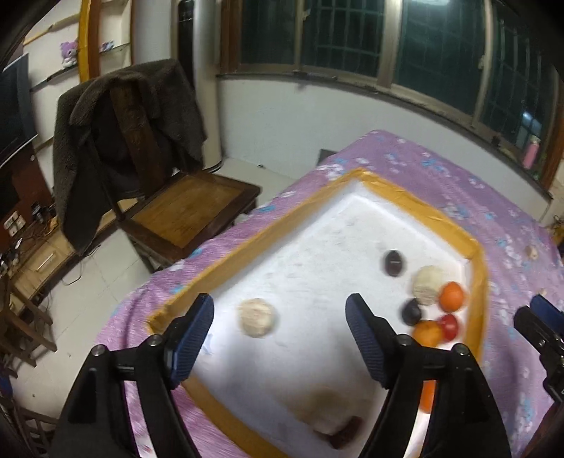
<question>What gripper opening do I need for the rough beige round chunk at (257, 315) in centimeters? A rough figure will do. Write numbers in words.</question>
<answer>three centimetres</answer>
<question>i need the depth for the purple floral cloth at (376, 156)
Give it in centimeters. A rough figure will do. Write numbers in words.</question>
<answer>forty-two centimetres</answer>
